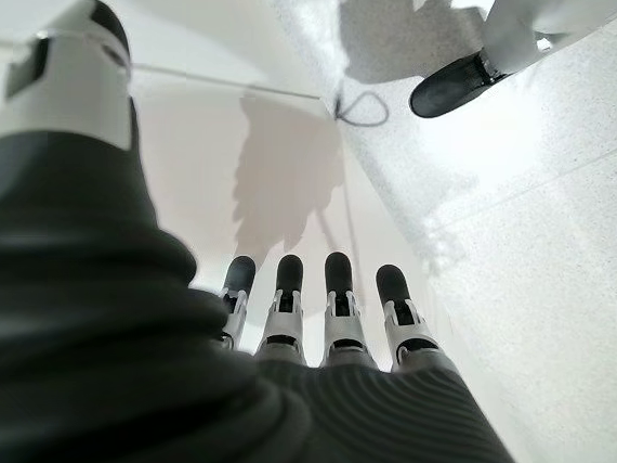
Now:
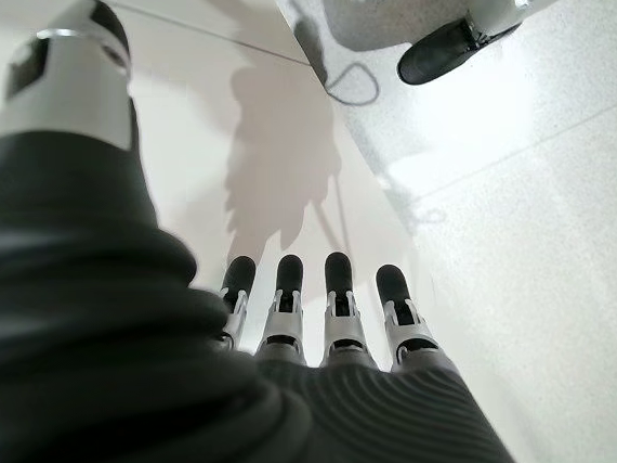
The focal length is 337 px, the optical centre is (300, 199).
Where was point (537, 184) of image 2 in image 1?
[557, 219]
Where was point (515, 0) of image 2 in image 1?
[538, 44]
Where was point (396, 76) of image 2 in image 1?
[408, 108]
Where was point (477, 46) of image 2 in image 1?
[492, 80]
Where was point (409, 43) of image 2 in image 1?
[421, 77]
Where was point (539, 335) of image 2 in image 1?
[563, 377]
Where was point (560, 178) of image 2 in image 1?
[581, 213]
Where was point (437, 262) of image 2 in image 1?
[453, 298]
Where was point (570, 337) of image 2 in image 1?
[596, 380]
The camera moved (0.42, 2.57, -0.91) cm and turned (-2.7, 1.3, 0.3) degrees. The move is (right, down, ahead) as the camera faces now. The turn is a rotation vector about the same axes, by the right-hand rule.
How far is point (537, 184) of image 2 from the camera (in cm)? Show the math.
Match in image 1: (557, 219)
Lens distortion: too large to triangulate
Estimated depth ~ 52.9 cm
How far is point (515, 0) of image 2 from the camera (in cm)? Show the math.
Match in image 1: (538, 44)
Lens distortion: too large to triangulate
Estimated depth ~ 28.6 cm
